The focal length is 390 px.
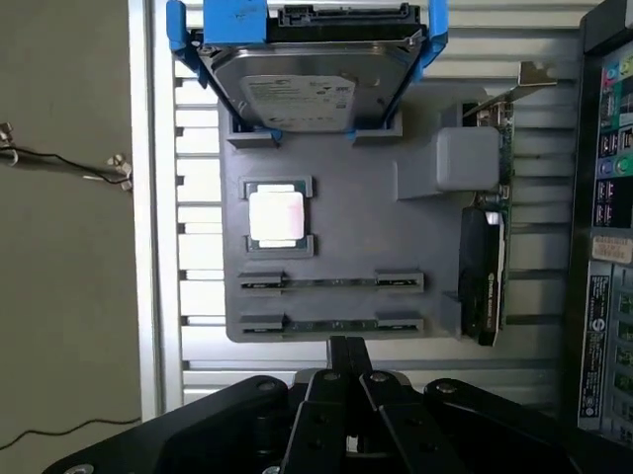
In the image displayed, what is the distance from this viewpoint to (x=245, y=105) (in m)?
0.235

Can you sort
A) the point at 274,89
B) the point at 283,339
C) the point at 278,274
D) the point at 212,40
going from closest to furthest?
the point at 212,40 < the point at 274,89 < the point at 278,274 < the point at 283,339

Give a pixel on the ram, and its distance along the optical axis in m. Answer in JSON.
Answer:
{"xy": [331, 282], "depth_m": 0.318}

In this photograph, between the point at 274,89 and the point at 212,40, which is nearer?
the point at 212,40

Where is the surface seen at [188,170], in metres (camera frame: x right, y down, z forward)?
(-0.107, -0.060, 0.326)

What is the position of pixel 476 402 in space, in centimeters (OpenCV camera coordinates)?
(4.0, 4.0, 9.6)

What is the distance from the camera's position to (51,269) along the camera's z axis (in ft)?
3.767

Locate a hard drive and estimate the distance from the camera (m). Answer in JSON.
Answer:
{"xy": [307, 94], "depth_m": 0.218}

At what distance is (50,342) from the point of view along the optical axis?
1168 millimetres

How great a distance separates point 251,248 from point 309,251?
46 mm

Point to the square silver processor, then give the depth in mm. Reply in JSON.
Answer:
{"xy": [275, 215], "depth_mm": 304}

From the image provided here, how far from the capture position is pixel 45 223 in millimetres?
1138

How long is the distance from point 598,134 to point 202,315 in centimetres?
35.3

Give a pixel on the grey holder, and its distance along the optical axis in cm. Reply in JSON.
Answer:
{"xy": [366, 237], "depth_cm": 31.9}

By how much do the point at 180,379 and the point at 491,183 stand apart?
296 millimetres

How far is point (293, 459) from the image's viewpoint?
0.070 meters

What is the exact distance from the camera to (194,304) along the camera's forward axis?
1.096 ft

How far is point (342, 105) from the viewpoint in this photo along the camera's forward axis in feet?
0.785

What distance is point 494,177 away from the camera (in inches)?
7.00

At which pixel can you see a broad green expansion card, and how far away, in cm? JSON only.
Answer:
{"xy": [485, 276], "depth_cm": 25.0}

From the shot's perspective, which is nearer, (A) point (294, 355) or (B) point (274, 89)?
(B) point (274, 89)

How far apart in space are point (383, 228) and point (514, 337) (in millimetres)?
153
